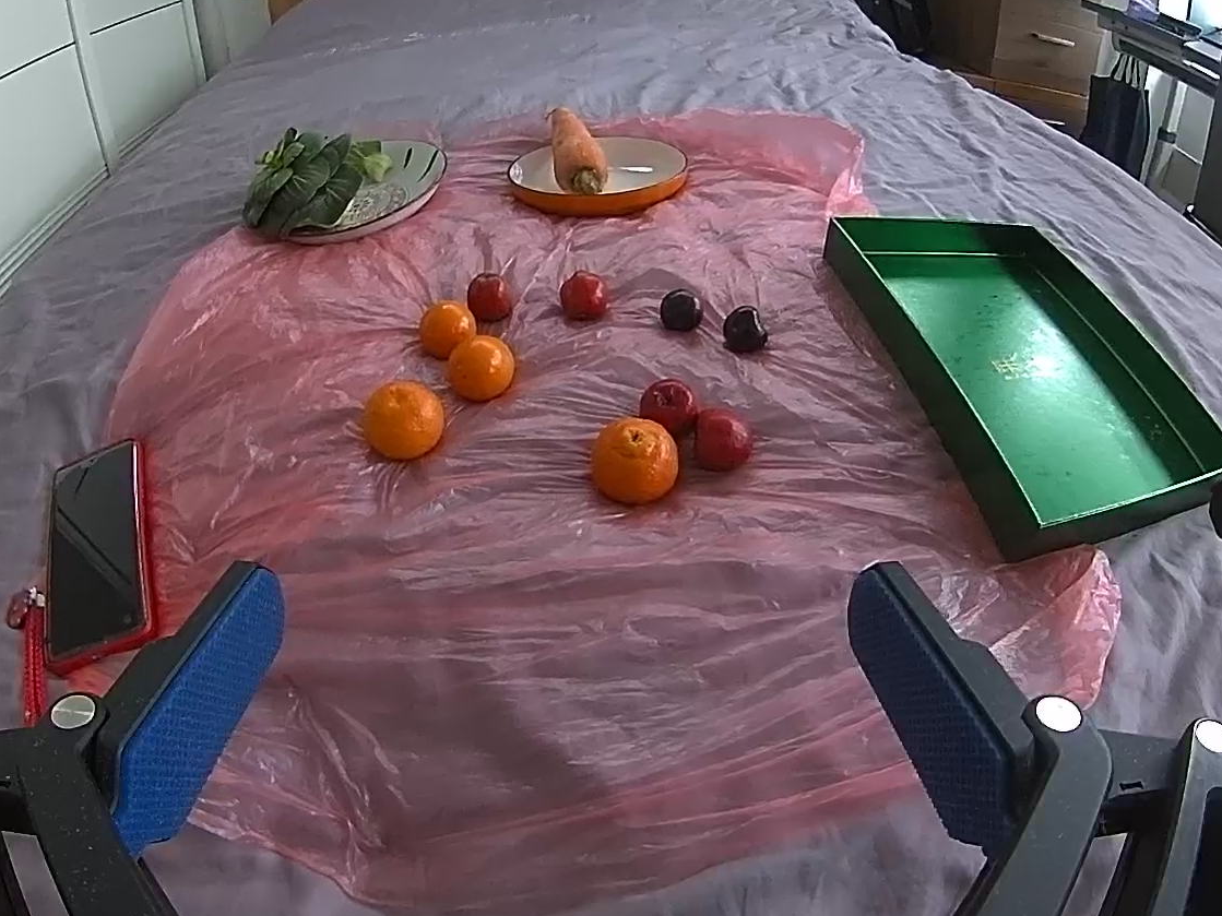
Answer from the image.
Operator: In a camera coordinate system whose z axis points into the scene, would the large orange located at <631, 452> sit at a higher z than the carrot?
Robot: No
Operator: Stretching a string straight from the camera to each, which of the large orange located at <631, 452> or the carrot needs more string?
Robot: The carrot
